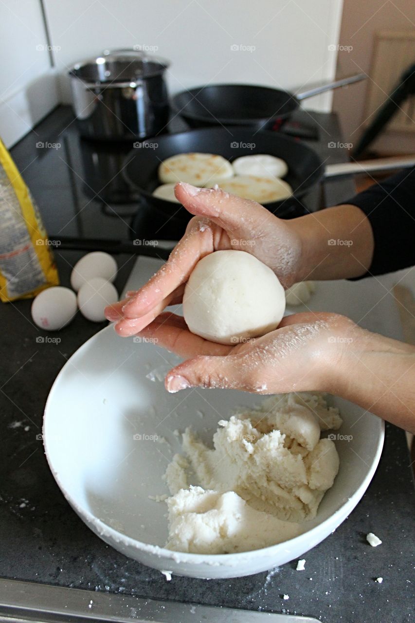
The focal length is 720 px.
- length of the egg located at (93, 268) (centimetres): 6
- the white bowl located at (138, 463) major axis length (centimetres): 28
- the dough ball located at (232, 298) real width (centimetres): 8
